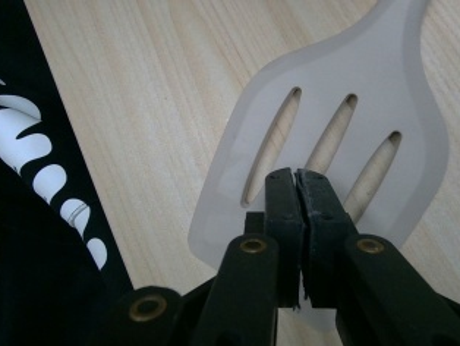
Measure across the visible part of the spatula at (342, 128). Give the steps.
Real span ~ 8.1 cm
Endpoints: (220, 143), (440, 117)
Apparent span = sqrt((440 - 220)**2 + (143 - 117)**2) = 222 px
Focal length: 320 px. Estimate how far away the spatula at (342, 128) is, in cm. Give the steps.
Distance = focal length * real span / apparent span = 320 * 8.1 / 222 = 11.7 cm
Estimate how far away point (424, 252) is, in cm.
10.6
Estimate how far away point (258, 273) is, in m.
0.060
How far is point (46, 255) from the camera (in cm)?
16.0
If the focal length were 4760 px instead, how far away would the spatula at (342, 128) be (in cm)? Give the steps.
Distance = focal length * real span / apparent span = 4760 * 8.1 / 222 = 173.7 cm
